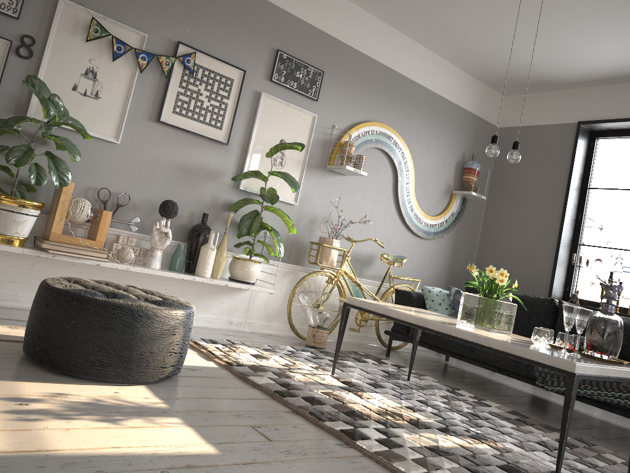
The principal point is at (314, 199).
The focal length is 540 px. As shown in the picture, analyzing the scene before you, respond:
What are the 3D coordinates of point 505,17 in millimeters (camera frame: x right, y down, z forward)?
(1603, -1528, 4583)

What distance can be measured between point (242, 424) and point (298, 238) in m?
2.60

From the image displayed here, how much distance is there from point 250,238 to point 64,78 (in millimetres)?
1786

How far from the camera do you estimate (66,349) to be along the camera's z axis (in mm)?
2229

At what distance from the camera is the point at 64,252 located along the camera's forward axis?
3.24 m

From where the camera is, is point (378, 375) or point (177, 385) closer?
point (177, 385)

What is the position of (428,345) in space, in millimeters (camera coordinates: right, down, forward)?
(904, 1166, 4334)

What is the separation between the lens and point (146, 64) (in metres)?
3.77

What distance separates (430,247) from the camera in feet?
18.8

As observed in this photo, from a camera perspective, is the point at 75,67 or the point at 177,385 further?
the point at 75,67

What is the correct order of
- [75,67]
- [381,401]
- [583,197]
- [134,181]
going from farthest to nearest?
1. [583,197]
2. [134,181]
3. [75,67]
4. [381,401]

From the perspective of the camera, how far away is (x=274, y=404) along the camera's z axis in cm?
251

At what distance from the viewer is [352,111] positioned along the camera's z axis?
4.98 m

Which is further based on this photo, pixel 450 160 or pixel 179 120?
pixel 450 160

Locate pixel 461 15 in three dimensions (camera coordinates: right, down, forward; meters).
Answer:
(1.27, -1.59, 4.71)

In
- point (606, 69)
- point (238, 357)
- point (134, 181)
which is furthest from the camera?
point (606, 69)

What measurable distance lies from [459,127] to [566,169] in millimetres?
1163

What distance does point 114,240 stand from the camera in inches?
147

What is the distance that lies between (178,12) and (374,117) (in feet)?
6.73

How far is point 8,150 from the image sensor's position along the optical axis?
308cm

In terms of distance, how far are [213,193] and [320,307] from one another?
1201 millimetres

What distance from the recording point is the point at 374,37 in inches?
201

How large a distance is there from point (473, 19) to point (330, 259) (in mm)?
2421
